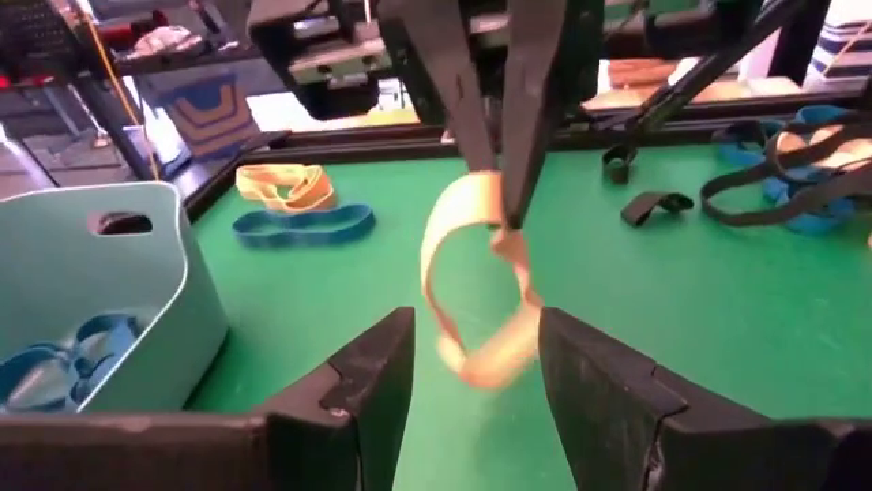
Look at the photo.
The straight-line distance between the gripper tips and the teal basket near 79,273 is 38.9 cm.
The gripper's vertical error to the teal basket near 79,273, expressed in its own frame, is 8.3 cm down.
